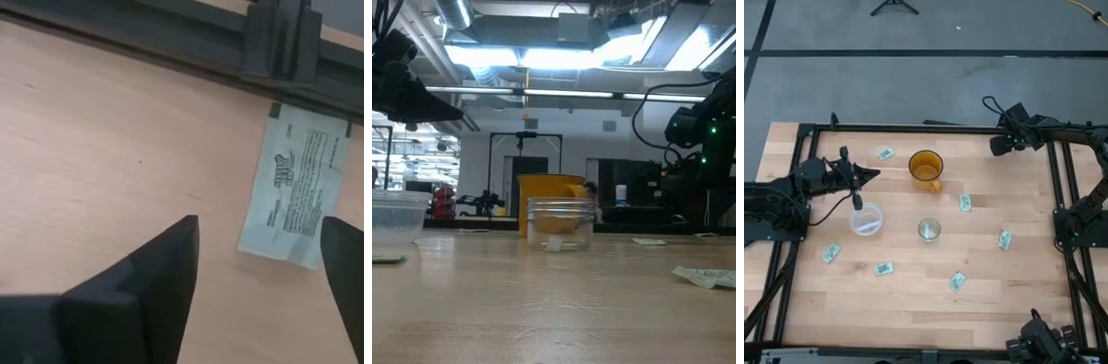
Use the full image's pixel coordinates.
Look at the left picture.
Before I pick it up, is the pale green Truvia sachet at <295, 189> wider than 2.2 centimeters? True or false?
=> true
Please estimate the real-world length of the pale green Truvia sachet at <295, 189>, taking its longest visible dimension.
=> 6.0 centimeters
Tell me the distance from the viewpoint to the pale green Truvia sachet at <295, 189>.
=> 13.0 centimeters
